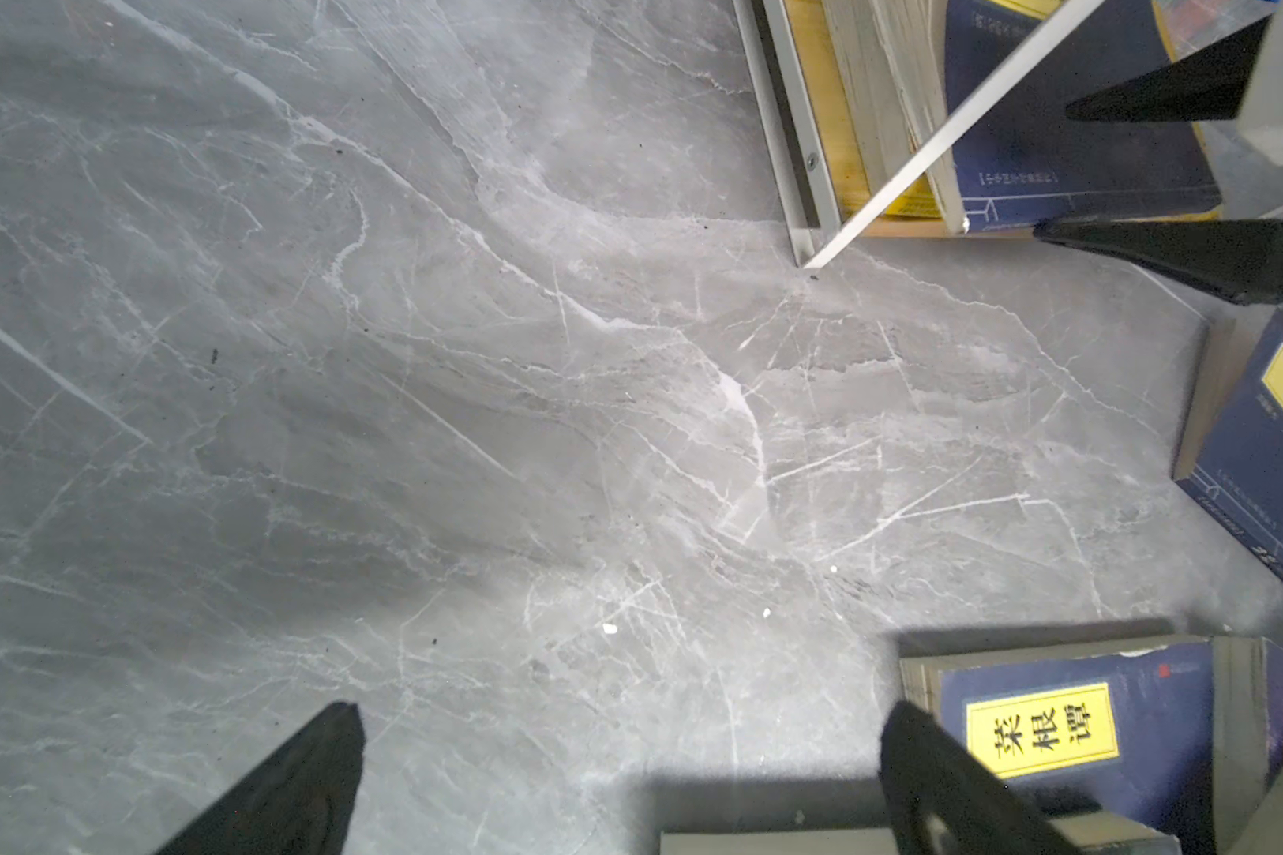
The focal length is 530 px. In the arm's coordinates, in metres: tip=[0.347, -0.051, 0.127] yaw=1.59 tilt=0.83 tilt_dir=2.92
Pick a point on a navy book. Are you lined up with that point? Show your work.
Navy book: at (1042, 166)
Going straight down, the gripper lands at: (545, 679)
Gap right in the image: about 0.203 m
Gap up in the image: about 0.195 m
Image right, in the arm's axes = (cos(yaw), sin(yaw)) = (cos(1.59), sin(1.59)) = (-0.019, 1.000)
Image up, in the arm's axes = (-sin(yaw), cos(yaw)) = (-1.000, -0.019)
Move = gap right * image right + gap up * image up = 0.203 * (-0.019, 1.000) + 0.195 * (-1.000, -0.019) = (-0.199, 0.199) m
New position = tip + move = (0.347, -0.051) + (-0.199, 0.199) = (0.148, 0.148) m
Distance to move = sqrt((-0.199)^2 + 0.199^2) = 0.281 m
Lined up (within 0.02 m)? 0.281 >= 0.02, so no
